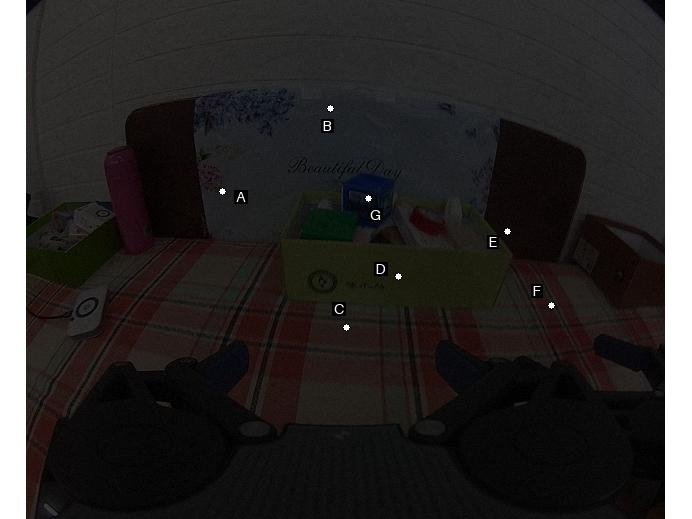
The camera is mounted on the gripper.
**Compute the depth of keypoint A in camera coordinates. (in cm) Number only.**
45.6

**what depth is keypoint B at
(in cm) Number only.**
38.4

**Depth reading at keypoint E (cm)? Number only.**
47.6

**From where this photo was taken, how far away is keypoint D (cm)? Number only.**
34.2

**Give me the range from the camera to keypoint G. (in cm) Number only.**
36.4

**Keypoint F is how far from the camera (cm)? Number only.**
37.7

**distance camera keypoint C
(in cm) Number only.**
33.6

